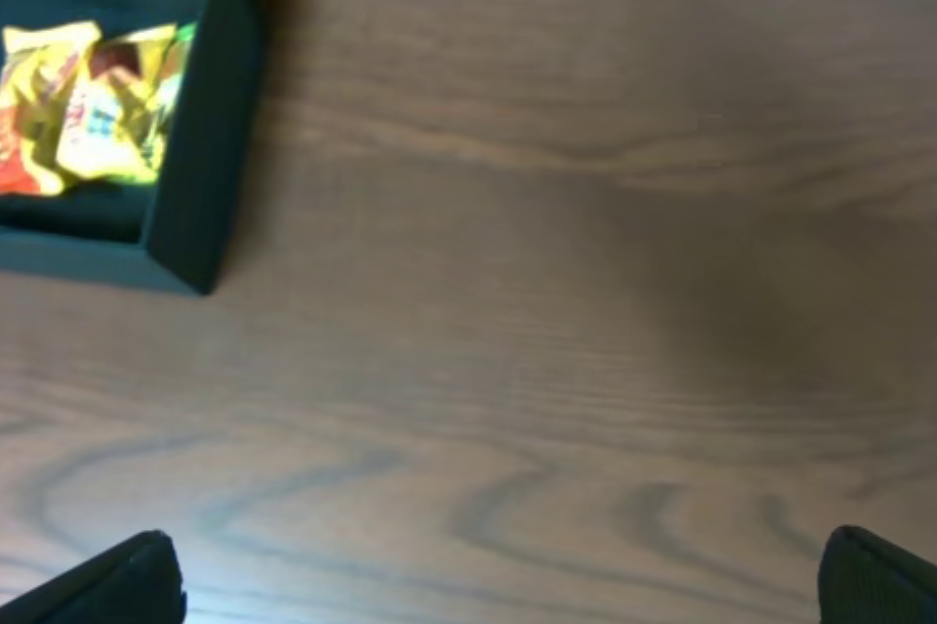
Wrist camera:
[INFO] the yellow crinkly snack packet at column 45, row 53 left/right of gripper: Left
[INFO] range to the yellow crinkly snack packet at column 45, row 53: 36 cm
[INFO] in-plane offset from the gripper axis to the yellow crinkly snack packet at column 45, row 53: Left 25 cm; up 6 cm
